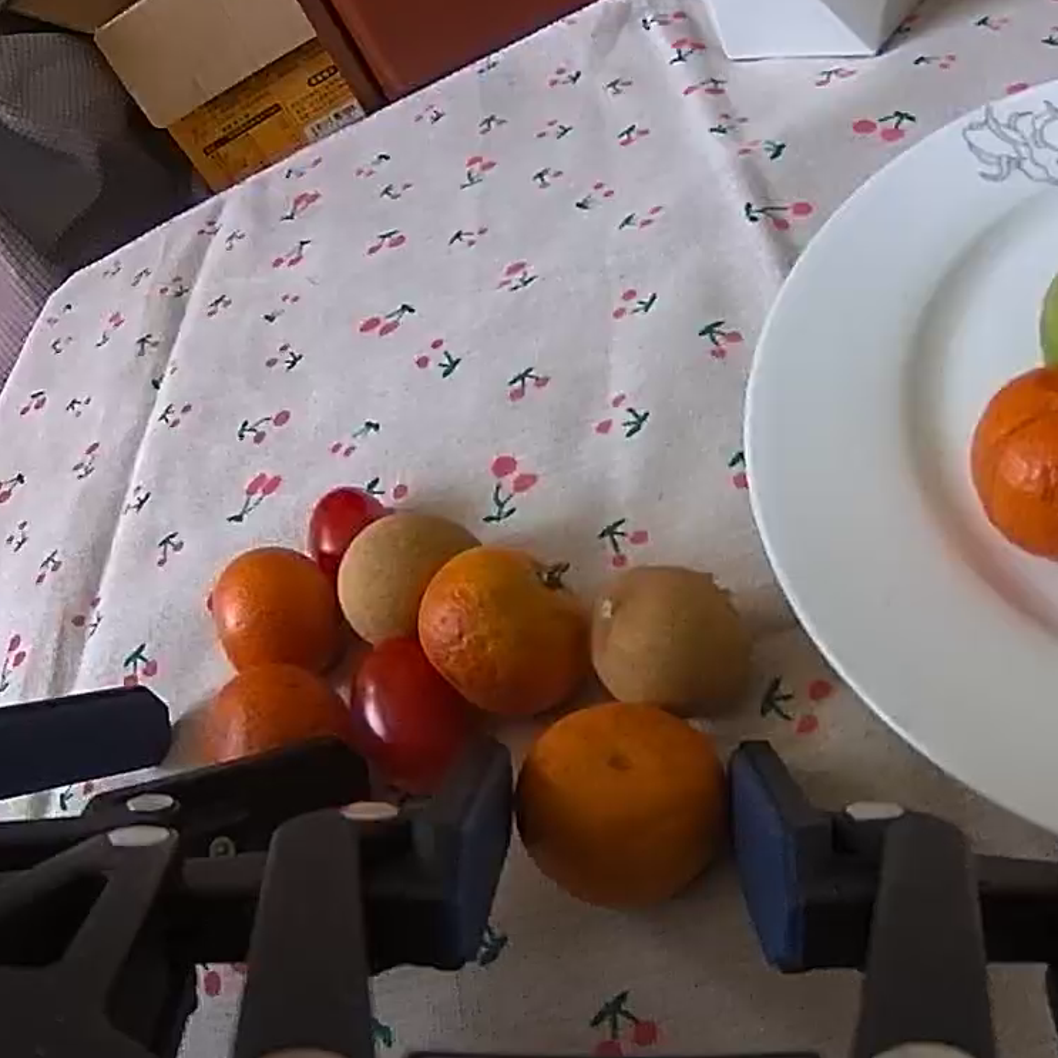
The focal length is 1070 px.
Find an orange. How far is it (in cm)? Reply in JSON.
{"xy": [621, 808], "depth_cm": 13.2}
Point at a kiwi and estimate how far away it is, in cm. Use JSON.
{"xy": [668, 635], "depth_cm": 16.9}
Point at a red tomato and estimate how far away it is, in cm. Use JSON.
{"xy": [415, 718], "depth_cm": 18.5}
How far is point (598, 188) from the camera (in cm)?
30.6
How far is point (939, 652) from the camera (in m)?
0.158
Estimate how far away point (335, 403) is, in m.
0.282
